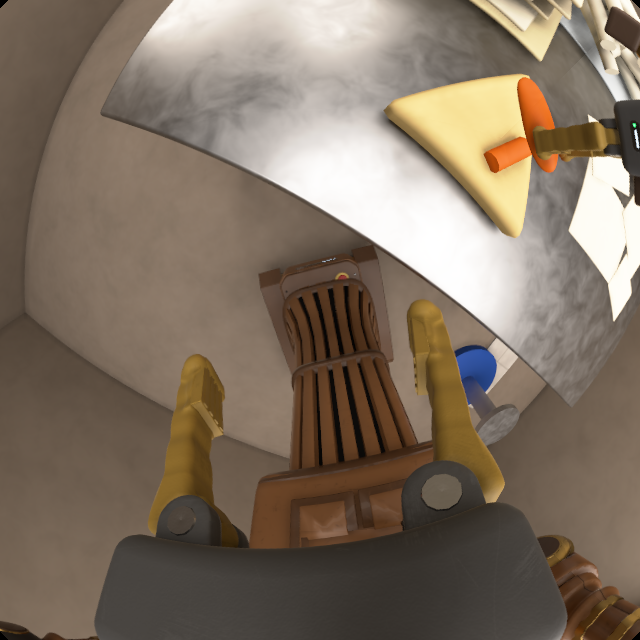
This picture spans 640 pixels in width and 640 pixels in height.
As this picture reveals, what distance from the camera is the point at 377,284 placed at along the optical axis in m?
1.019

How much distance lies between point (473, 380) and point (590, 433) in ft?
3.509

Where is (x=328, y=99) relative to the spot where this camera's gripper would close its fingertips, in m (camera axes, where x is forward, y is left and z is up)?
(0.114, -0.016, 0.283)

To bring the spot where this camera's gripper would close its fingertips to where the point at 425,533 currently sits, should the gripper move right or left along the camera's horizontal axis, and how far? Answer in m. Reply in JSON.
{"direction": "right", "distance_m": 0.023}

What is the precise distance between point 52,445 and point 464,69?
1.882m

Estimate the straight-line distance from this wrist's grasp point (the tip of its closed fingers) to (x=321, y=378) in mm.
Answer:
504

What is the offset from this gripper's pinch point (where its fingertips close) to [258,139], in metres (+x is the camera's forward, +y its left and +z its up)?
(0.134, 0.068, 0.234)

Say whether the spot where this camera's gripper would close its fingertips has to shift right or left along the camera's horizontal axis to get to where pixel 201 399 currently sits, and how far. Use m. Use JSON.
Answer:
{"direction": "left", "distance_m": 0.043}

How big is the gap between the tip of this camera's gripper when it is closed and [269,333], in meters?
1.127

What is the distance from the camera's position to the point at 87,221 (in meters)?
0.929

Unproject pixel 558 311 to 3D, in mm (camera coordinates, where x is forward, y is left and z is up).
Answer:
(389, -477, 17)

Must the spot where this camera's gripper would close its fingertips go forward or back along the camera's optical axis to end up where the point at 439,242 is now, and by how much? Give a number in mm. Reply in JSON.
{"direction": "forward", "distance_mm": 198}

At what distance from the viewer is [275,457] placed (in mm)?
1606

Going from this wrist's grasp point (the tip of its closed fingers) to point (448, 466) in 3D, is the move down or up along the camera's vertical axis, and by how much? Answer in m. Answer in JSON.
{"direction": "down", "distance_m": 0.018}

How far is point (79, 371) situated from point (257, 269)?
1.339m

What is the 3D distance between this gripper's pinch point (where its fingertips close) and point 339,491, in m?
0.309

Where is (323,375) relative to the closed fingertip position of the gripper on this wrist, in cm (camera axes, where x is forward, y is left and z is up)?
(49.7, -1.4, -11.6)

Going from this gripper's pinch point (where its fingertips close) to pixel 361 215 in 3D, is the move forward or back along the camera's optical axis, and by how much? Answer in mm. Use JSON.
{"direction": "forward", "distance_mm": 181}

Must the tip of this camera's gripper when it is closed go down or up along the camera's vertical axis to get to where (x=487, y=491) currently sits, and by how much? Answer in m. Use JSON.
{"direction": "down", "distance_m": 0.023}

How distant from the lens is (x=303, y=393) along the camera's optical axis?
595mm
